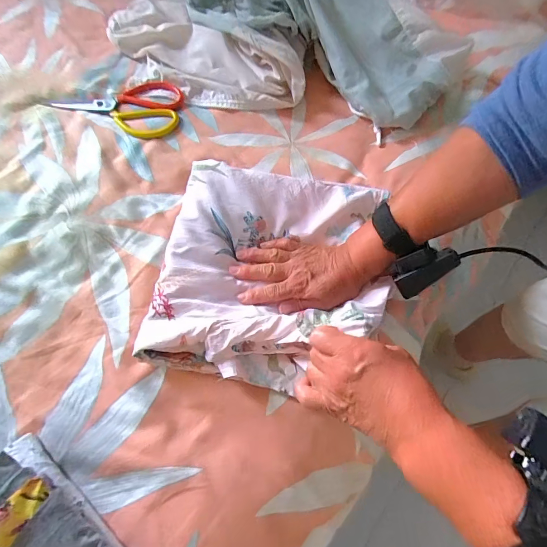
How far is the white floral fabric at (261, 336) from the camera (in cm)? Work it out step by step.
Endpoints: (166, 245), (388, 301)
Real span ≈ 28.2 cm
Span in pixels = √((388 − 166)² + (301 − 245)²) = 229 px
Focal length ≈ 350 px
Distance from the camera = focal length × real span ÷ span in pixels = 350 × 28.2 ÷ 229 = 43.1 cm
